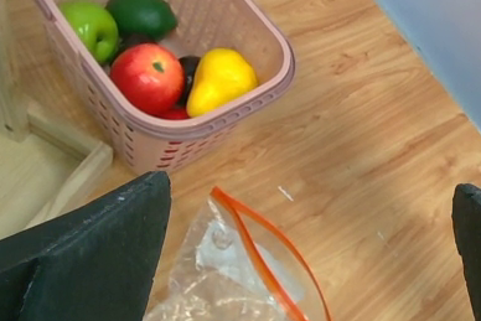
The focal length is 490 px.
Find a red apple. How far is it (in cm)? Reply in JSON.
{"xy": [148, 76], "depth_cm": 51.4}
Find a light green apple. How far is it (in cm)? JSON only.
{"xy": [91, 26], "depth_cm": 56.4}
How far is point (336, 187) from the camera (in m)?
0.673
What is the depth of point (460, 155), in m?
0.791
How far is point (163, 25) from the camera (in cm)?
63.1
